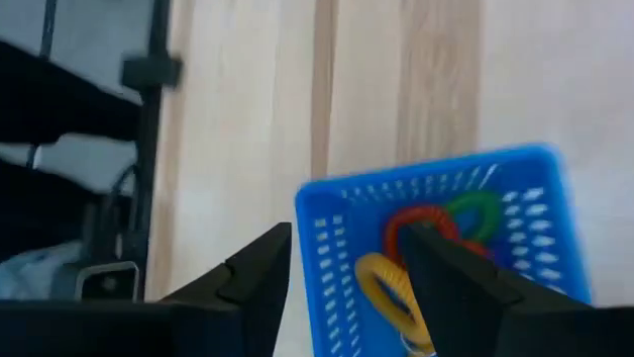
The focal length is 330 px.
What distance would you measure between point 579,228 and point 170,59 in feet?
0.936

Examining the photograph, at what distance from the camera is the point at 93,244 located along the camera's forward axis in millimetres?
224

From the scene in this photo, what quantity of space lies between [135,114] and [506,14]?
275 millimetres

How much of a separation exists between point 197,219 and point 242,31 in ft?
0.466

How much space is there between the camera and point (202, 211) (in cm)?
24.2

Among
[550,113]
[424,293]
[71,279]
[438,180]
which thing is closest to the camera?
[424,293]

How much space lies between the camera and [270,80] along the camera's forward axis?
9.07 inches

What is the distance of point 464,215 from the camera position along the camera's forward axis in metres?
0.183

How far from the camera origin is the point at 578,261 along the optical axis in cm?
12.3

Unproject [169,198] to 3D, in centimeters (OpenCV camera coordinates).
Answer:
(-11.3, 1.6, 25.2)

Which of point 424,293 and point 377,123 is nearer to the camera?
point 424,293

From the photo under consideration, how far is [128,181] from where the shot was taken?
0.259 m

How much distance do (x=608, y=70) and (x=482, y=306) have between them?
177 millimetres

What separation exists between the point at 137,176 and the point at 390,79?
207 millimetres

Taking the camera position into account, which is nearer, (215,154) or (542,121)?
(542,121)

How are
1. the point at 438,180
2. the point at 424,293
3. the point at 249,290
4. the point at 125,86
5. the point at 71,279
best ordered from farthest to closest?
1. the point at 125,86
2. the point at 71,279
3. the point at 438,180
4. the point at 424,293
5. the point at 249,290

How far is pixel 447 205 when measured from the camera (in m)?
0.184

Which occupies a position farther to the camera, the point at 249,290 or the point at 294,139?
the point at 294,139

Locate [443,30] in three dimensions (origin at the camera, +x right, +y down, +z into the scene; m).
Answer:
(0.076, -0.088, 0.195)

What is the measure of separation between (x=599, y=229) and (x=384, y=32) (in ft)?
0.526

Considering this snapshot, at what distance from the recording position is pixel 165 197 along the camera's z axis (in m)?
0.254

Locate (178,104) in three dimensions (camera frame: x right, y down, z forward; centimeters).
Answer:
(-10.8, -5.7, 25.5)

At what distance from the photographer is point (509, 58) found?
0.599 feet
